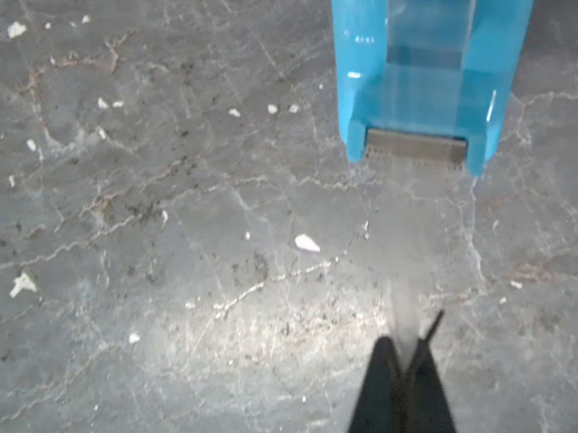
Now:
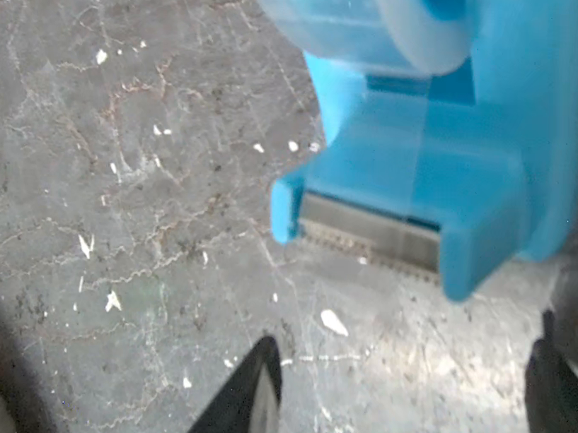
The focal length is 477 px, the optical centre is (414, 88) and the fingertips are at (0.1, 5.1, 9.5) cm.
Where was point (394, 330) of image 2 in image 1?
[361, 236]
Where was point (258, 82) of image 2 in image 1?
[237, 57]
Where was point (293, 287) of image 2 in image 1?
[267, 224]
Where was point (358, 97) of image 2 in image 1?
[379, 61]
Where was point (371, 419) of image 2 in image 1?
[339, 307]
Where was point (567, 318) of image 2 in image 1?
[483, 202]
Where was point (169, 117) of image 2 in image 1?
[121, 90]
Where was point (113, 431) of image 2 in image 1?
[16, 421]
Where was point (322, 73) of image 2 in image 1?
[347, 44]
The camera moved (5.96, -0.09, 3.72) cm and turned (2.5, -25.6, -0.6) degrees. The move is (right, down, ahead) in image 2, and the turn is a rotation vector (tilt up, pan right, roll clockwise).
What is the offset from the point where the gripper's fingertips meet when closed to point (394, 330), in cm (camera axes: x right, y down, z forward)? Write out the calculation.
Match in image 1: (361, 236)
Lens distortion: small
Without the rotation = (361, 236) rotated by (-2.5, 25.6, 0.6) degrees = (580, 268)
Disparity in x = 580 − 394 = 186 px
Pixels from centre = 580 − 414 = 166 px
Depth = (focal length × move right − pixels from centre × move ahead) / disparity = (477 × 5.96 − 166 × 3.72) / 186 = (2842.92 − 617.52) / 186 = 2225.4 / 186 = 12.0 cm
Right of the camera ≈ -0.5 cm
Down from the camera ≈ 5.7 cm
From the fingertips = (right, down, depth) − fingertips = (-0.5, 5.7, 12.0) − (0.1, 5.1, 9.5) = (-0.6, 0.6, 2.5) cm
Is that point where the fingertips would close? no
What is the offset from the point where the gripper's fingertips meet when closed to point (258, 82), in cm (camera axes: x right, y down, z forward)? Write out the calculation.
Match in image 1: (237, 57)
Lens distortion: small
Without the rotation = (237, 57) rotated by (-2.5, 25.6, 0.6) degrees = (458, 79)
Disparity in x = 458 − 258 = 200 px
Pixels from centre = 458 − 414 = 44 px
Depth = (focal length × move right − pixels from centre × move ahead) / disparity = (477 × 5.96 − 44 × 3.72) / 200 = (2842.92 − 163.68) / 200 = 2679.24 / 200 = 13.4 cm
Right of the camera = (x − centre x) × depth / focal length = (258 − 414) × 13.4 / 477 = -4.4 cm
Down from the camera = (y − centre y) × depth / focal length = (82 − 88) × 13.4 / 477 = -0.2 cm
From the fingertips = (right, down, depth) − fingertips = (-4.4, -0.2, 13.4) − (0.1, 5.1, 9.5) = (-4.5, -5.3, 3.9) cm
Is that point where the fingertips would close? no
